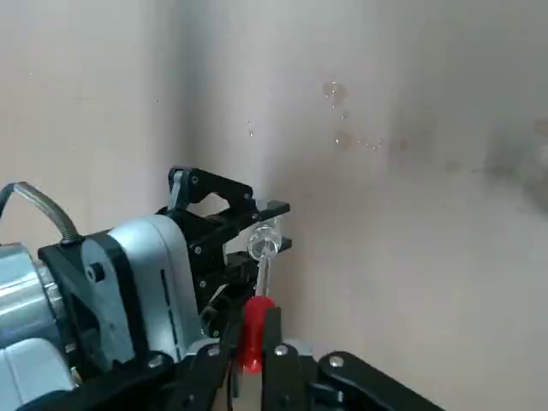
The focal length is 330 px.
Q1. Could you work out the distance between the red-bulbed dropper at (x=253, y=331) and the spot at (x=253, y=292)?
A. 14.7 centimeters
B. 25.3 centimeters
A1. A

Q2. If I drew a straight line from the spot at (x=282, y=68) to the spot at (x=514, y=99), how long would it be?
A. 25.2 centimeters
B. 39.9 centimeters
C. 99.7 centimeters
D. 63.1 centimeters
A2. A

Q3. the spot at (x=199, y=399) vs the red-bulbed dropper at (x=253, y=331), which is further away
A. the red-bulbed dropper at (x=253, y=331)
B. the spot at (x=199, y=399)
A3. A

